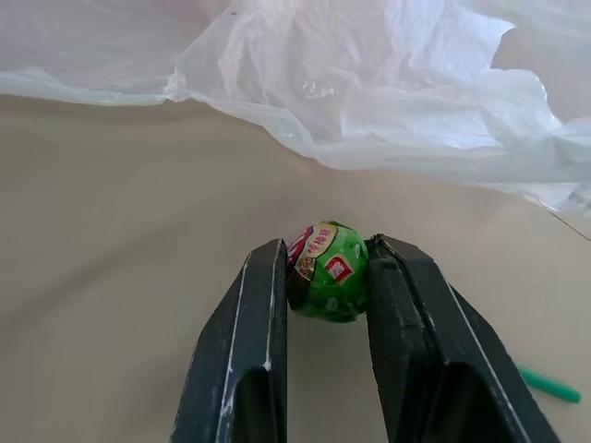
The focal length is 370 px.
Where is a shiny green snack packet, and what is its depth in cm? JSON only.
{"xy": [327, 265], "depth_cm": 8.6}
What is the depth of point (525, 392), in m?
0.055
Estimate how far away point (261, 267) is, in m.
0.080
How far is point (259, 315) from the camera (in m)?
0.065
